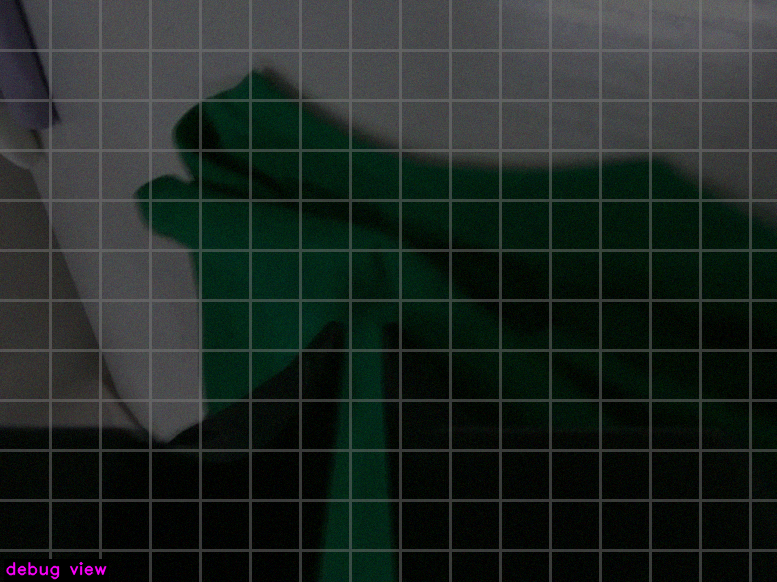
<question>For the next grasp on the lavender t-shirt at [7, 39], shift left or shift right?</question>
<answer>Left.</answer>
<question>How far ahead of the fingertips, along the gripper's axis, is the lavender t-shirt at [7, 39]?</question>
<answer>About 257 millimeters.</answer>
